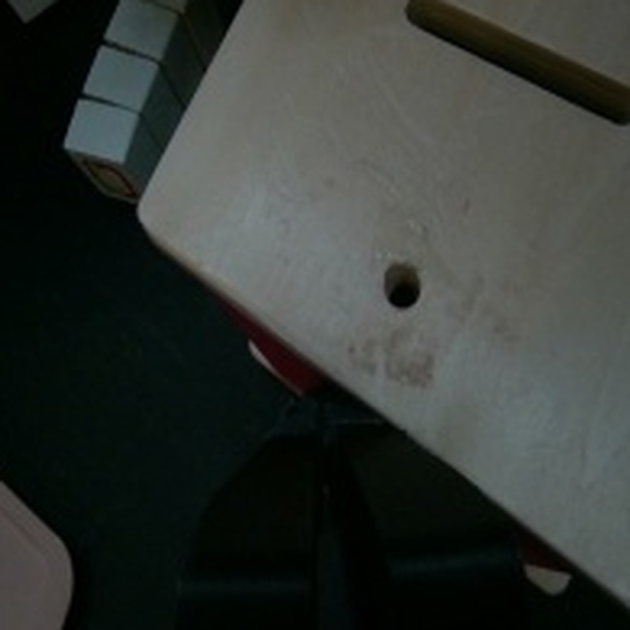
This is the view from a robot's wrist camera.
1. Which lies at the greater depth: the point at [621, 431] or the point at [218, 282]?
The point at [218, 282].
2. Along the viewing direction, how far away is the point at [612, 379]? No need to be exact.
4 in.
3. Camera distance of the point at [405, 250]? No need to be exact.
5 in.
4. I need to know: is the point at [621, 470] nearer the camera than the point at [357, 127] is?
Yes.
5. distance from camera to the point at [470, 347]? No need to be exact.
4 in.
